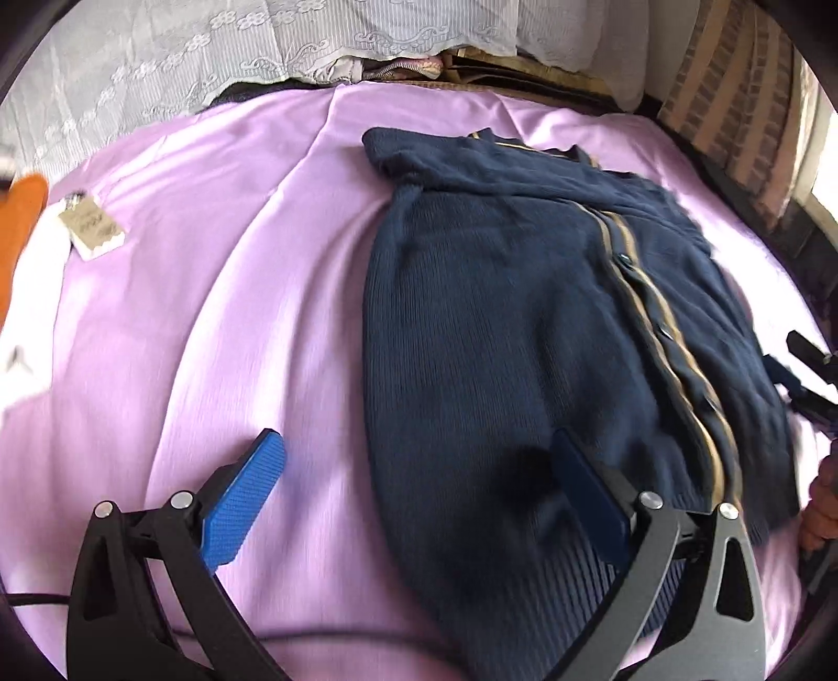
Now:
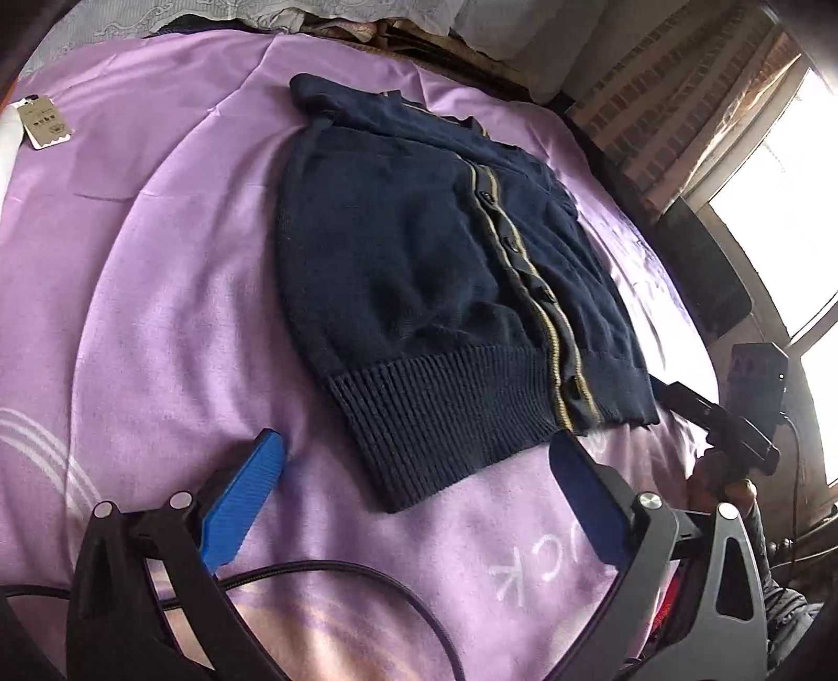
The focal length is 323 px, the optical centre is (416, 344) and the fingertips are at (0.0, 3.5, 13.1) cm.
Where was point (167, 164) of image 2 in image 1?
[223, 280]
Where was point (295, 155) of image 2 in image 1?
[379, 251]
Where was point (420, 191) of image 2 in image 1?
[546, 273]
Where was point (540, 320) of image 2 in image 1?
[703, 448]
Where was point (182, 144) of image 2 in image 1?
[240, 247]
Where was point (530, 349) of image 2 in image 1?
[691, 495]
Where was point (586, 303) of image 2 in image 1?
[744, 388]
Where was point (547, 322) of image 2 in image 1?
[710, 449]
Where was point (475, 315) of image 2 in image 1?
[631, 466]
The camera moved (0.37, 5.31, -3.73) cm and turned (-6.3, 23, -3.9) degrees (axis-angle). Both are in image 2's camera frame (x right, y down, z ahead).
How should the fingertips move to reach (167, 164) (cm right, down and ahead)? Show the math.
In image 1: (223, 280)
Lens distortion: too large to triangulate
Depth by eye ≈ 12.7 cm
Right of the camera ≈ -15.0 cm
Down from the camera ≈ -10.8 cm
Offset = (right, down, depth) - fingertips = (-15.0, -10.8, 12.7) - (0.0, 3.5, 13.1) = (-15.0, -14.3, -0.4) cm
Between the fingers? no
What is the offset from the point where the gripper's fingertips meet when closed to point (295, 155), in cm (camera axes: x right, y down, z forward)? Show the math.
In image 1: (379, 251)
Lens distortion: too large to triangulate
Depth by eye ≈ 16.2 cm
Right of the camera ≈ -7.4 cm
Down from the camera ≈ -11.5 cm
Offset = (right, down, depth) - fingertips = (-7.4, -11.5, 16.2) - (0.0, 3.5, 13.1) = (-7.4, -15.0, 3.1) cm
Between the fingers? no
